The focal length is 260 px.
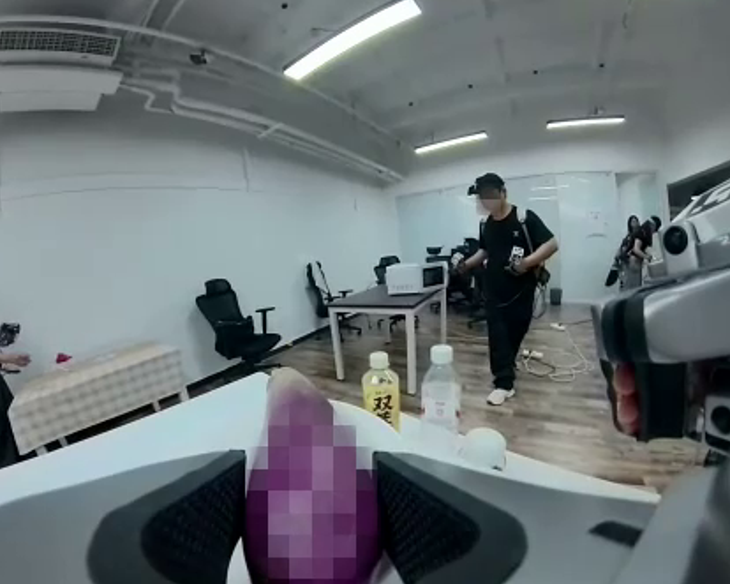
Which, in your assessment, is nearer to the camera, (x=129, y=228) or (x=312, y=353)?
(x=129, y=228)

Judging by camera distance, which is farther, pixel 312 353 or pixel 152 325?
pixel 312 353

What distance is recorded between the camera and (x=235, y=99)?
104.15 inches

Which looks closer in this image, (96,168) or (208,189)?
(96,168)

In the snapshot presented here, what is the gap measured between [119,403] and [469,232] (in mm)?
6119

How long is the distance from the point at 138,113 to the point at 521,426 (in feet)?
14.138

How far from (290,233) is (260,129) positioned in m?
1.447

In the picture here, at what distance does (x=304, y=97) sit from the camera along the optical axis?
3431mm

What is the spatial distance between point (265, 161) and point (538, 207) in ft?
16.243

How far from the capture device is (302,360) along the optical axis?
124.13 inches

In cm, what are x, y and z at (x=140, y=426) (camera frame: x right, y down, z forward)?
(-19.8, 11.7, 16.6)

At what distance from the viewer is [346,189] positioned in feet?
16.373

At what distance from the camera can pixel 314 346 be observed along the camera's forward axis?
11.863 ft

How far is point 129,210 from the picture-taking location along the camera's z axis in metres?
1.893

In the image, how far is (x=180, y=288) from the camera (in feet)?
7.621

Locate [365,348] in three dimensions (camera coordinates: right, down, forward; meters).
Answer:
(0.023, 0.726, 3.413)

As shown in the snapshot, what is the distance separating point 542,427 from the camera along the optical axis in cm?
156.2

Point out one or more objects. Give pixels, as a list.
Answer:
- eggplant (309, 500)
